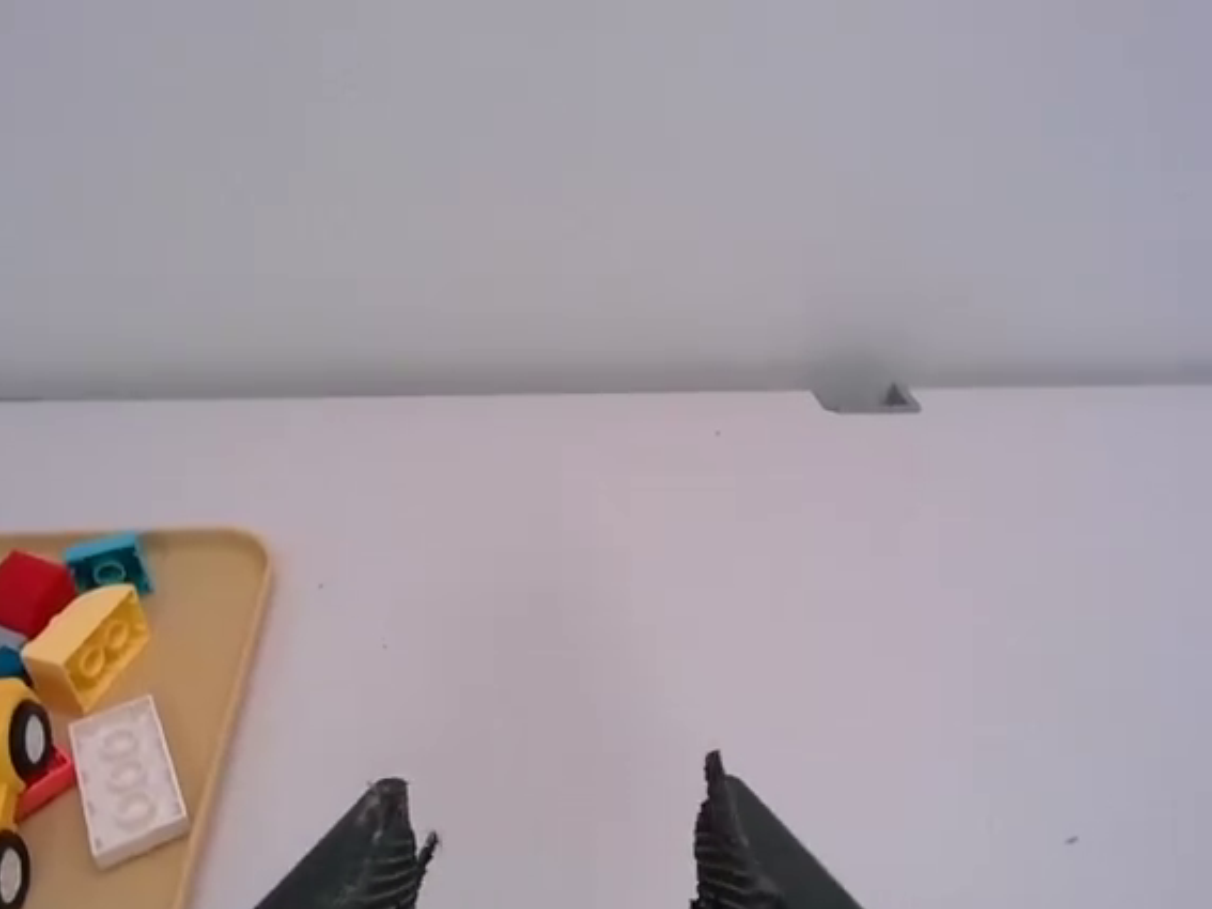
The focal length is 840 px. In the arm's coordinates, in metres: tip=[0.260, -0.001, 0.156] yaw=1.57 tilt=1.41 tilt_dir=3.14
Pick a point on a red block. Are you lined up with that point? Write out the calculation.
Red block: pixel (26, 589)
Going straight down, the gripper lands: below the picture
Error right in the picture: about -0.229 m
Error up in the picture: about 0.224 m
Picture right, in the arm's axes = (cos(yaw), sin(yaw)) = (cos(1.57), sin(1.57)) = (0.001, 1.000)
Picture up, in the arm's axes = (-sin(yaw), cos(yaw)) = (-1.000, 0.001)
Move = error right * picture right + error up * picture up = -0.229 * (0.001, 1.000) + 0.224 * (-1.000, 0.001) = (-0.224, -0.229) m
New position = tip + move = (0.260, -0.001) + (-0.224, -0.229) = (0.036, -0.230) m
Length of the move = sqrt((-0.224)^2 + (-0.229)^2) = 0.320 m
Lined up (within 0.02 m)? 0.320 >= 0.02, so no
